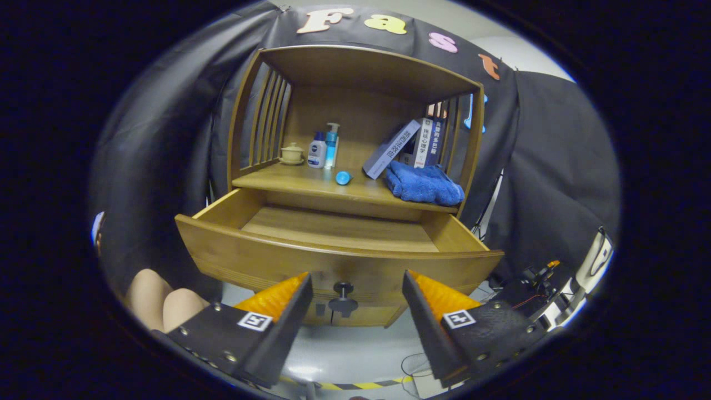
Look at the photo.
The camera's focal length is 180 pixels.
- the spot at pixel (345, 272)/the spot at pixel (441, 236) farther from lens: spot at pixel (441, 236)
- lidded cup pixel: (291, 153)
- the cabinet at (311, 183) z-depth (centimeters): 42.8
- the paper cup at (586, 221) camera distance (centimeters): Not in view
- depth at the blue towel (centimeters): 37.5
